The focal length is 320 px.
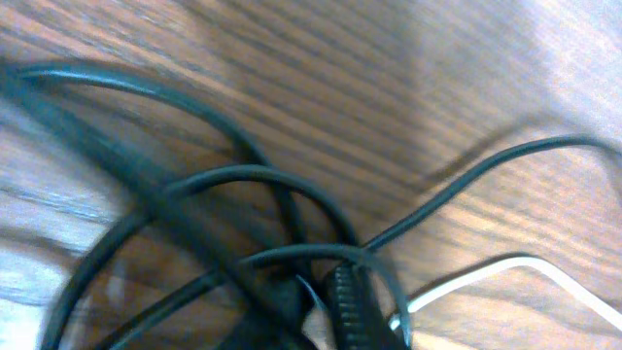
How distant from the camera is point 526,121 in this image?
0.135 metres

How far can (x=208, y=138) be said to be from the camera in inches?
3.47

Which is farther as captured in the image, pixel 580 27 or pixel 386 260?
pixel 580 27

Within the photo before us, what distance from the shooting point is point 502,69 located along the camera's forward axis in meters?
0.128

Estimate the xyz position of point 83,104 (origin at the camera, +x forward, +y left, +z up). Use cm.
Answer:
(7.7, 5.7, 1.7)

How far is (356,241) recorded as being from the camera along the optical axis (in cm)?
10.6

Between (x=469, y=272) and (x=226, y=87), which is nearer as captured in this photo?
(x=226, y=87)

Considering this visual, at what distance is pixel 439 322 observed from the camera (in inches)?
4.86

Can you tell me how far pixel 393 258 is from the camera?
0.113m

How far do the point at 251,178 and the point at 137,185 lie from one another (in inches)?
1.16

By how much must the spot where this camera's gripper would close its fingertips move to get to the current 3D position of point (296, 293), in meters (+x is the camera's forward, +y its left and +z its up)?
(0.005, 0.004, -0.004)

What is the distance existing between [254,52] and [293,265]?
2.57 inches

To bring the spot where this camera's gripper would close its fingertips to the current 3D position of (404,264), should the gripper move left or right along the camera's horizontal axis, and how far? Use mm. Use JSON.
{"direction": "right", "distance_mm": 34}

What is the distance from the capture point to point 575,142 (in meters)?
0.148

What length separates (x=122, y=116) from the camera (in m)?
0.080

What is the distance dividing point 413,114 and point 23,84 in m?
0.111

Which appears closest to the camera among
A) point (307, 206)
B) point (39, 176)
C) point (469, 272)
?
point (39, 176)

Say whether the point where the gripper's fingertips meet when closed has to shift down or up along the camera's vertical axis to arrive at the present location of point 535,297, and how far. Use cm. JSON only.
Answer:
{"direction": "down", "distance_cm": 2.3}

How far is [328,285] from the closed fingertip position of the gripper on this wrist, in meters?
0.008

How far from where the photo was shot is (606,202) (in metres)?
0.160

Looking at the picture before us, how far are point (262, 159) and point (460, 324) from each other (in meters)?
0.105

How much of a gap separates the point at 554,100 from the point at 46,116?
0.610 feet

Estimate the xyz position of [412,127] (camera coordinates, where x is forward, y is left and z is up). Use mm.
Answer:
(113, -36, 17)

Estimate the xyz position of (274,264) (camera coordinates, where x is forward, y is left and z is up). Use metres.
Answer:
(0.096, 0.012, -0.027)

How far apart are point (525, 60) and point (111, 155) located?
0.157 m

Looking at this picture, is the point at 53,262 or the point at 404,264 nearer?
the point at 53,262

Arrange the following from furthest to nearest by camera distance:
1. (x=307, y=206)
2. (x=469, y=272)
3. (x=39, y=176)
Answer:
(x=469, y=272) > (x=307, y=206) > (x=39, y=176)
